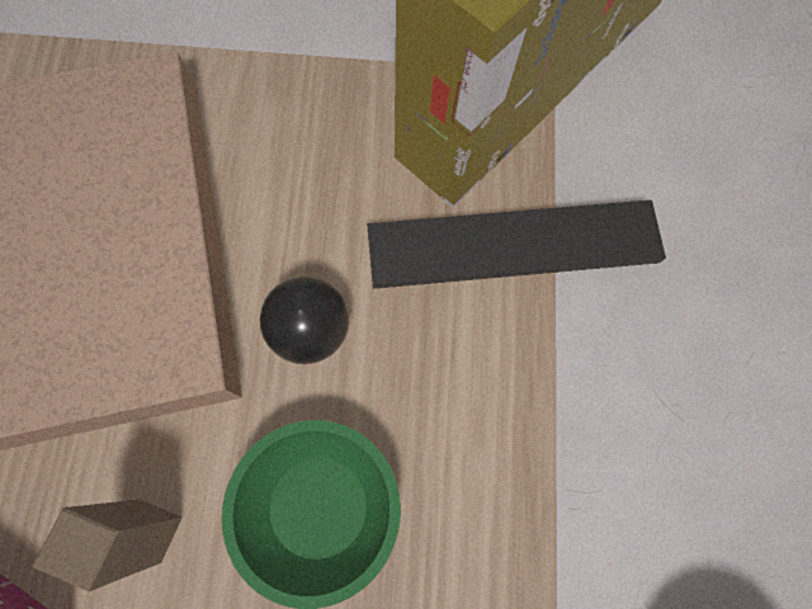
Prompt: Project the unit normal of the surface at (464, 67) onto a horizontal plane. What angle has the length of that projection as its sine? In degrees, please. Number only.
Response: 90

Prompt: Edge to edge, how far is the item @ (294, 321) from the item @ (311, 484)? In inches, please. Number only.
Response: 1

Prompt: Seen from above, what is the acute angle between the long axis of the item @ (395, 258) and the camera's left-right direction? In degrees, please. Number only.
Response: 6

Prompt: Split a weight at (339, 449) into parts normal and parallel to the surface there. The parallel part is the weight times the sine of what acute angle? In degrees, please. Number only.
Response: 60

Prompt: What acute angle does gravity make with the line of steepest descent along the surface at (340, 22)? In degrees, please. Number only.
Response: 90

